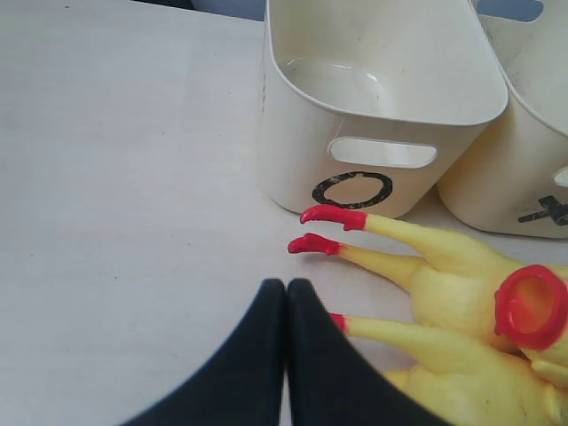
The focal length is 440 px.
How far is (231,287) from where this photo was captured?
349mm

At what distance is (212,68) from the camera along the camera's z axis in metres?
0.498

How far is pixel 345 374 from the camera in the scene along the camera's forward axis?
0.073 m

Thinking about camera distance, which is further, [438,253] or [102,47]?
[102,47]

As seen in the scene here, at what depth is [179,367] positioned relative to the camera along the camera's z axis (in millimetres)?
308

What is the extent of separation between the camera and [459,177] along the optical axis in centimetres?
40.1

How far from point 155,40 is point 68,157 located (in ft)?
0.623

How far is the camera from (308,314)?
3.71 inches

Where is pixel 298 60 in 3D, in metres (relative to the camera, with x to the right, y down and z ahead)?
(0.019, -0.156, 0.517)

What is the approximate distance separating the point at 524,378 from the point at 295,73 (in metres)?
0.377

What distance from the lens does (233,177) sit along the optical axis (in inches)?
16.27

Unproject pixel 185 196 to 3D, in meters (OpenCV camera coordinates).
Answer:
(-0.087, 0.003, 0.391)

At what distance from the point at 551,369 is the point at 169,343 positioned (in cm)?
24.3

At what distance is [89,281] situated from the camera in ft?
1.086

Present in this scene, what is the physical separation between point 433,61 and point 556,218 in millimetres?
183

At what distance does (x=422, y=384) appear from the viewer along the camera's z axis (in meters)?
0.267

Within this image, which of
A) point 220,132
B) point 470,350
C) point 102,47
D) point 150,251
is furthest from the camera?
point 102,47

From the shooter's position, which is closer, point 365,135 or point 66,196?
point 365,135

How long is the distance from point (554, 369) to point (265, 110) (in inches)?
9.84

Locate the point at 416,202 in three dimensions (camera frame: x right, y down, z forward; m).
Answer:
(0.123, 0.009, 0.403)

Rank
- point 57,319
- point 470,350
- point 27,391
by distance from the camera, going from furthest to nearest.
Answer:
point 57,319
point 27,391
point 470,350

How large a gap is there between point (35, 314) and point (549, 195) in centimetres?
40.5

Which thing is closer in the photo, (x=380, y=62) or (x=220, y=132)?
(x=220, y=132)
